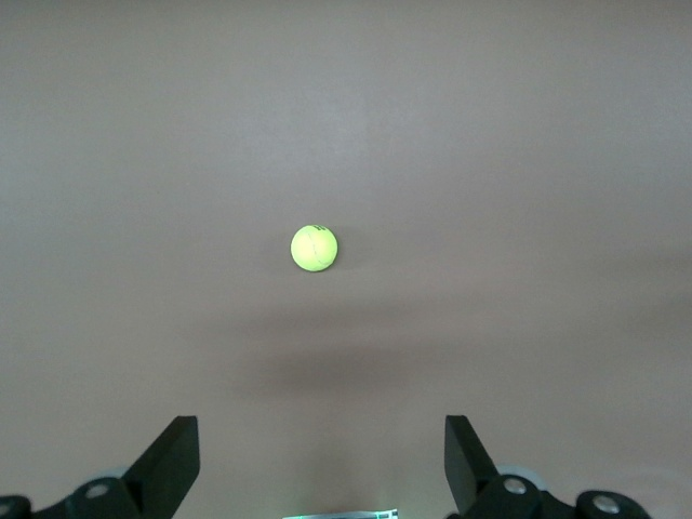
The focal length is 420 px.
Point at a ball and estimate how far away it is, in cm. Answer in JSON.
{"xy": [314, 249], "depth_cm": 57.8}
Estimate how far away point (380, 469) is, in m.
0.689
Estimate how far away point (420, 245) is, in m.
0.635
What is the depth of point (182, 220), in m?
0.623
